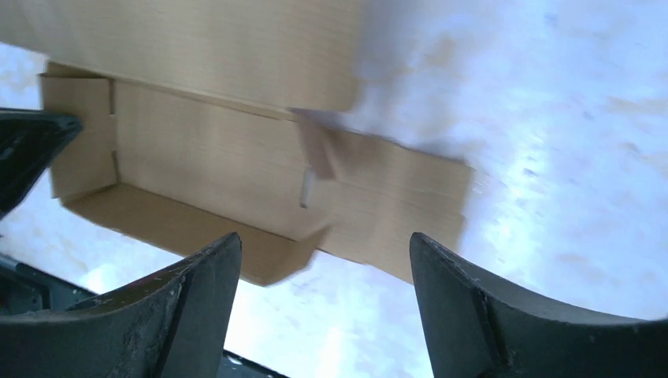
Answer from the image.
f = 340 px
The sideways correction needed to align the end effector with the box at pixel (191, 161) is 109 millimetres to the left.
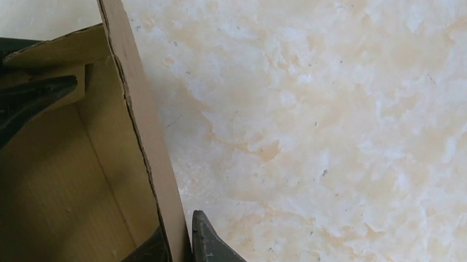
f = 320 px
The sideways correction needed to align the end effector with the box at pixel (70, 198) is 85 millimetres to the left.
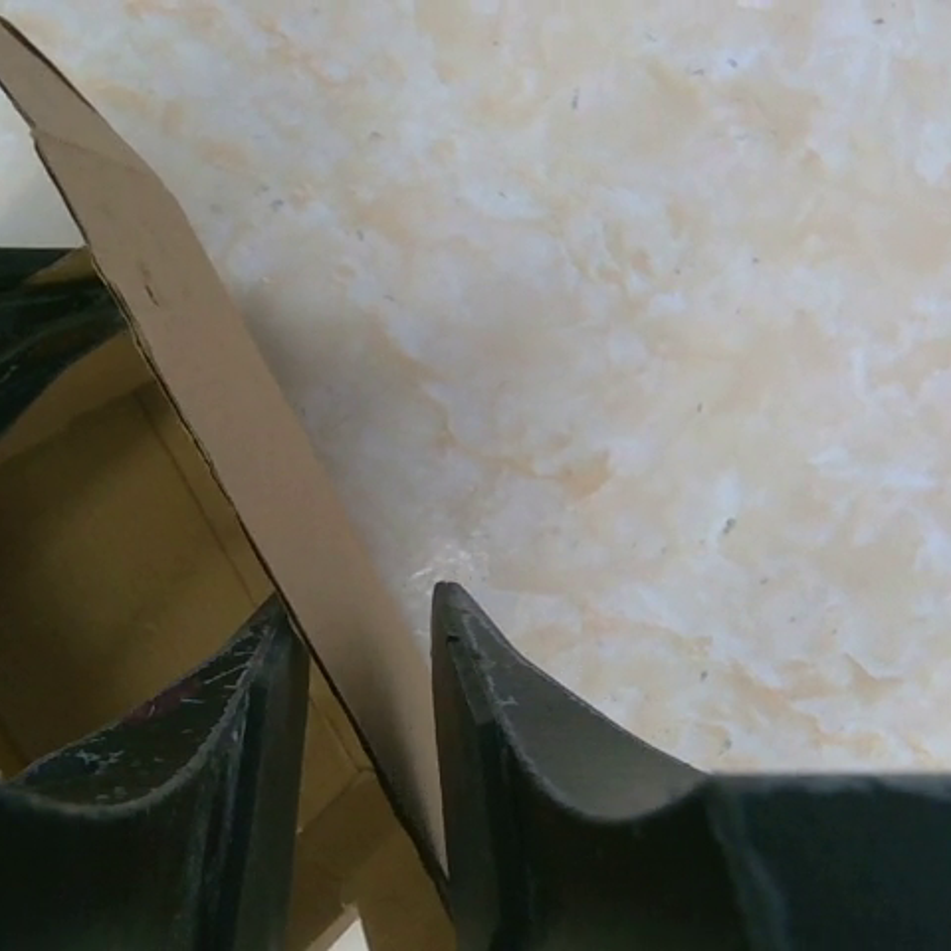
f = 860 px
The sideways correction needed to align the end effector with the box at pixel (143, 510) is 75 millimetres to the left.
